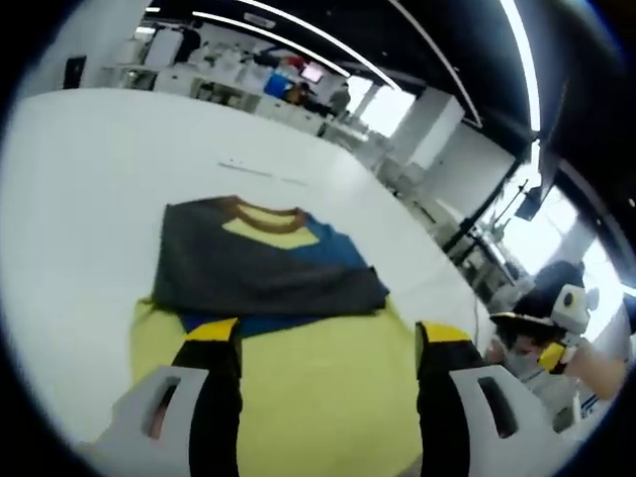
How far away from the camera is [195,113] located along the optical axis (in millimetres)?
566

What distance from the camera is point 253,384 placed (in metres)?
0.150

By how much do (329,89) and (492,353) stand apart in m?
8.377

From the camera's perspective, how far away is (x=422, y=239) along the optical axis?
26.92 inches

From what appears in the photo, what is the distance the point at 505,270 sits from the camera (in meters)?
0.561

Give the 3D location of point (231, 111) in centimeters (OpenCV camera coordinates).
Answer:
(-38.1, -54.0, 75.3)

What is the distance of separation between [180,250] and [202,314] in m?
0.083

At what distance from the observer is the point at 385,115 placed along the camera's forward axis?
574.9cm

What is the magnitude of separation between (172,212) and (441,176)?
5.345 meters

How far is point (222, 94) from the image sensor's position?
3.297m

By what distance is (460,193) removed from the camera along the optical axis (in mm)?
3970

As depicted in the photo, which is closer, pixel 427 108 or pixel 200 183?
pixel 200 183

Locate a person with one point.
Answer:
[551, 319]

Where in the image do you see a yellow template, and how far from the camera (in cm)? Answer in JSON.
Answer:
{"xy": [319, 390], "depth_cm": 17.1}

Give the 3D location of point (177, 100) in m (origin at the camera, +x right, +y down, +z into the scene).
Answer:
(-0.578, -0.549, 0.593)

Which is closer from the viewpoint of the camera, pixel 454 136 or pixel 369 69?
pixel 454 136

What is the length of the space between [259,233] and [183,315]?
0.170 metres

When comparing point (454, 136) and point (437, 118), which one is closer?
point (437, 118)

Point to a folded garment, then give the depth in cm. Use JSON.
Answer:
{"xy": [268, 265], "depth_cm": 27.1}

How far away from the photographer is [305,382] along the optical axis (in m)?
0.174
